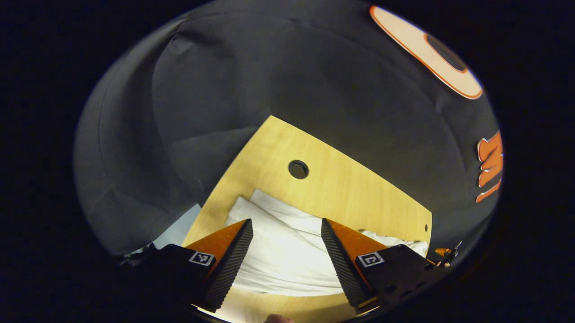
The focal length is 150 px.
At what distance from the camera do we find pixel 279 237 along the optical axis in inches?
9.94

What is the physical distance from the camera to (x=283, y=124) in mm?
458

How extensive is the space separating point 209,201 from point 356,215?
37.3cm

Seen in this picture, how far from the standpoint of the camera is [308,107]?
361 mm

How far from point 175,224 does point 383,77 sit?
1.185 m

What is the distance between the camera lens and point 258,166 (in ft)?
1.105

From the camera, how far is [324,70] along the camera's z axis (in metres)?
0.237

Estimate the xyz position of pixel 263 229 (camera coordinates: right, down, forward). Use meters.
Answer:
(-0.047, 0.147, 0.251)

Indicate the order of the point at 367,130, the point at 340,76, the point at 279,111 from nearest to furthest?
the point at 340,76 → the point at 367,130 → the point at 279,111

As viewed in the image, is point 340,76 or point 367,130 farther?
point 367,130

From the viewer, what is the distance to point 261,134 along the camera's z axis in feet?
1.307

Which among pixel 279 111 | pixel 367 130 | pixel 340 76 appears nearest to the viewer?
pixel 340 76

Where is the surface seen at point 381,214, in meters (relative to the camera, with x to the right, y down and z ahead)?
(0.319, 0.193, 0.381)

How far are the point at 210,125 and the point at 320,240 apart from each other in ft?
1.434

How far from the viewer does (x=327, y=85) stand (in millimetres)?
273

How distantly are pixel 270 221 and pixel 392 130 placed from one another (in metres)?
0.380

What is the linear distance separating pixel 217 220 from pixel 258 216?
84mm

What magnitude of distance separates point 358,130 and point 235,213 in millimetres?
379

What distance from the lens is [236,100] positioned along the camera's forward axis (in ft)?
1.071

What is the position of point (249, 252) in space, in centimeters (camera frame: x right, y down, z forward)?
(-7.0, 18.9, 21.6)

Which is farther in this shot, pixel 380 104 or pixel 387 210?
pixel 387 210

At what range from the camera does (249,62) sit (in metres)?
0.232

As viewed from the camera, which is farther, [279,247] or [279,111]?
[279,111]
